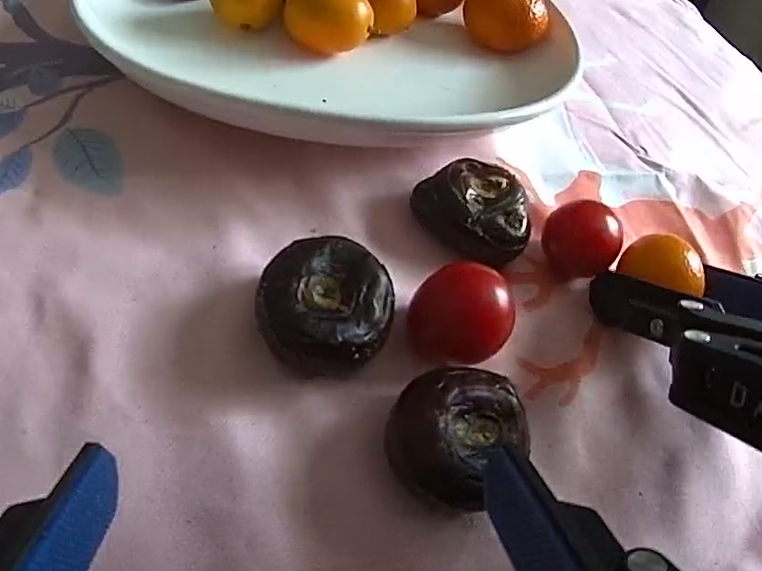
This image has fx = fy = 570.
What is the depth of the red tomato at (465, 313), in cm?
16.6
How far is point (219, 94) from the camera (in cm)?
17.8
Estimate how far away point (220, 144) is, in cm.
21.5
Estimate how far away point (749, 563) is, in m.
0.129
